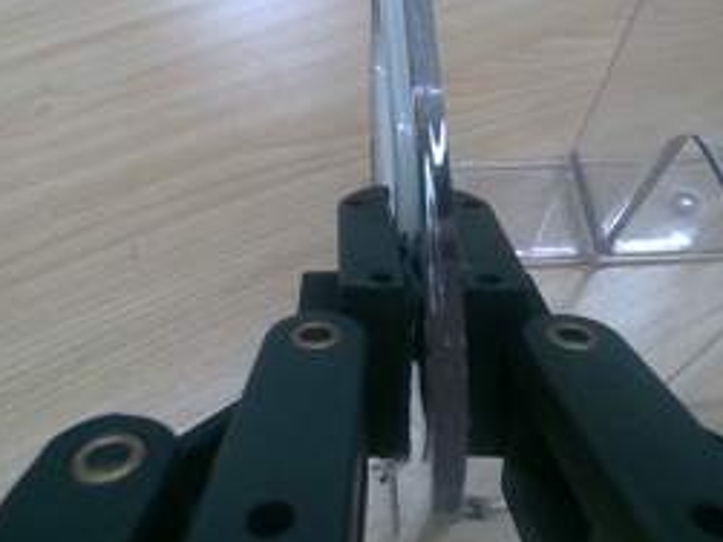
How far away from the viewer does the point at <554, 488> sit? Use mm. Format: JSON
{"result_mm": 73}
How far is the point at <568, 56> from me, looking through this camera? Use mm. Format: JSON
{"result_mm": 279}
Work out how far the point at <678, 160> is from the camera's viewpoint. Use mm. Format: JSON
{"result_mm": 248}
